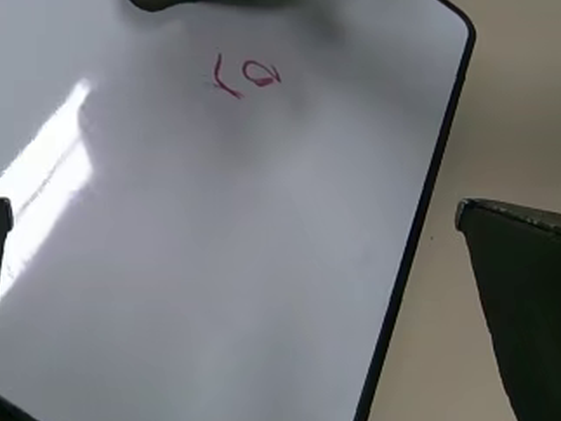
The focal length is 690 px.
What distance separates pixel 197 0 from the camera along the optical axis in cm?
26.8

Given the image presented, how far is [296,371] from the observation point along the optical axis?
0.741 feet

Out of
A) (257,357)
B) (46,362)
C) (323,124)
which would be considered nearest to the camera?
(46,362)

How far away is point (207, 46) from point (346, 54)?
6.8 centimetres

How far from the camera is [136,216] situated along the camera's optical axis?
0.22m

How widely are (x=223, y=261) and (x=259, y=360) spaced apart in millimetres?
34

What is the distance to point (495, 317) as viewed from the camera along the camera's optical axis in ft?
0.33

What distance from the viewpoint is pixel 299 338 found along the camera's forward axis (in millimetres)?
231

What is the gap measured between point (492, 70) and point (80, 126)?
0.21 m

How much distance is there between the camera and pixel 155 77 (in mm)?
246

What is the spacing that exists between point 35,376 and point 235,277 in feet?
0.24

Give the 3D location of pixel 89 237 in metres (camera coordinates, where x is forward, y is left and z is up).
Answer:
(0.207, 0.059, -0.008)

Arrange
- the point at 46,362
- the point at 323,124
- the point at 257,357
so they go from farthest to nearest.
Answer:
the point at 323,124 > the point at 257,357 > the point at 46,362

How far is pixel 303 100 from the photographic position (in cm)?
27.8

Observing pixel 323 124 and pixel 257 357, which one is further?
pixel 323 124

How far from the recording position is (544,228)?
0.09 meters

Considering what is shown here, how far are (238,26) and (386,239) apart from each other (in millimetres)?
103

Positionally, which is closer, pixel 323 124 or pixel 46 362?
pixel 46 362

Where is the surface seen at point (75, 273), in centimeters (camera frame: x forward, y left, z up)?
(20.0, 6.1, -1.9)

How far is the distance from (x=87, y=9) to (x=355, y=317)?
147 mm

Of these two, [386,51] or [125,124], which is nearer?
[125,124]

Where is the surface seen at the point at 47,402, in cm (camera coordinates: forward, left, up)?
(18.1, 6.3, -5.2)

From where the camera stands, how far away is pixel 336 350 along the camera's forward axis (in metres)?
0.24
